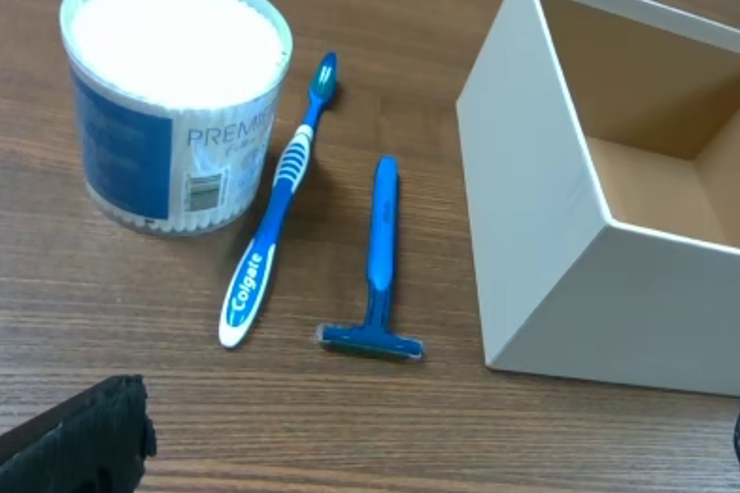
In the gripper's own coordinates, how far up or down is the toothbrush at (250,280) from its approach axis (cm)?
6.8 cm down
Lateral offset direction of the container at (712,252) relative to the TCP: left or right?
Right
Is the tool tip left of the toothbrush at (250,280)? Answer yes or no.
No
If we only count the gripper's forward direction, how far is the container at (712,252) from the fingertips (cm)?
Around 11.8 cm
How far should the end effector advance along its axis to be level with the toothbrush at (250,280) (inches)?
Around 5.3 in
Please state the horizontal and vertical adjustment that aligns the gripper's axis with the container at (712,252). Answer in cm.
9.7 cm right; 4.5 cm down
